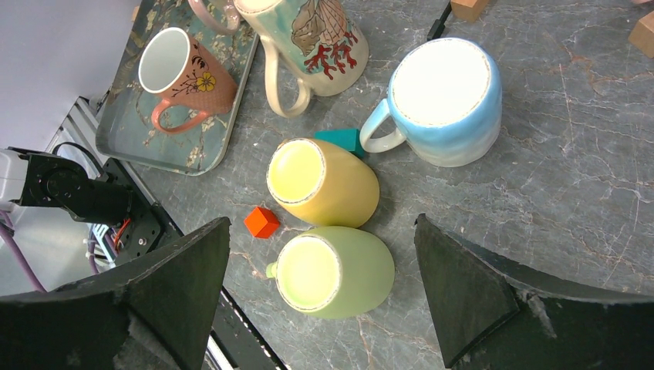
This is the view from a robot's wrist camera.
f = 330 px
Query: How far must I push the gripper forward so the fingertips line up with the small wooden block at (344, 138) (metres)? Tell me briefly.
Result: 0.176 m in the pointing direction.
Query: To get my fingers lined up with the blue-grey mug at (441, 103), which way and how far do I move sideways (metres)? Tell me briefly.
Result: I'd say 0.087 m to the right.
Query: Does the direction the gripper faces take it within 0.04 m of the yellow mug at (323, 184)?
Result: No.
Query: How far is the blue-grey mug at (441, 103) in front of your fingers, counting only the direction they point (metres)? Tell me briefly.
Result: Around 0.119 m to go.
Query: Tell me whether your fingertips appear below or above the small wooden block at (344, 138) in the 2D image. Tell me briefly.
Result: In the 2D image, the fingertips are below the small wooden block at (344, 138).
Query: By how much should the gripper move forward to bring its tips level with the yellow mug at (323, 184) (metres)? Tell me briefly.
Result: That'd be 0.085 m.
